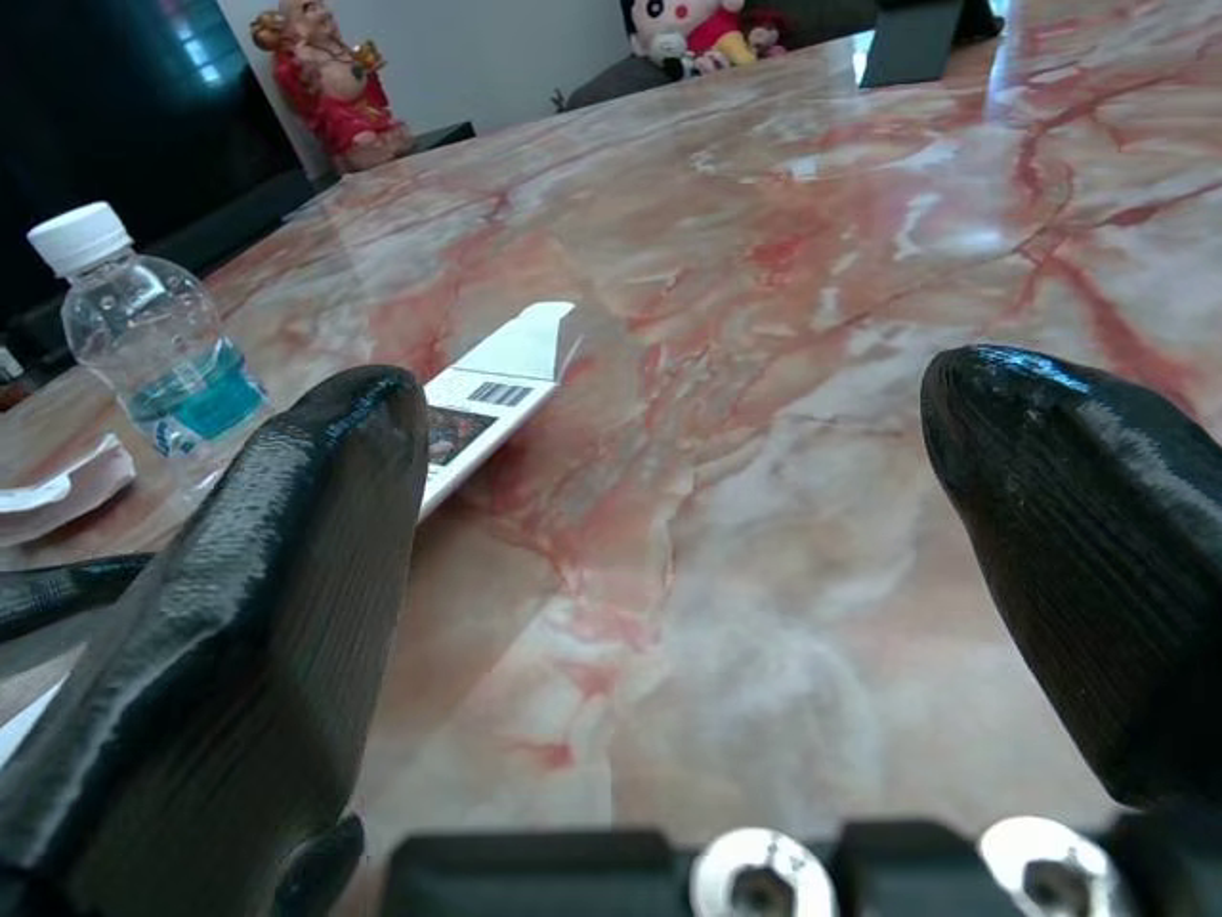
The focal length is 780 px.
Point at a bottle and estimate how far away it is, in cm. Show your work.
Location: (155, 344)
Endpoints: (98, 377), (205, 290)
Size in pixels = sqrt((205 - 98)^2 + (377 - 290)^2) = 138 px
Physical size ≈ 5.2 cm
Depth = focal length * physical size / size in pixels = 780 * 5.2 / 138 = 29.4 cm
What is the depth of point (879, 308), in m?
0.32
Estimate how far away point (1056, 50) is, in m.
0.54
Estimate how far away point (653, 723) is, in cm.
19.4
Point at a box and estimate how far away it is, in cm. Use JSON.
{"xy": [487, 392], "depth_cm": 28.7}
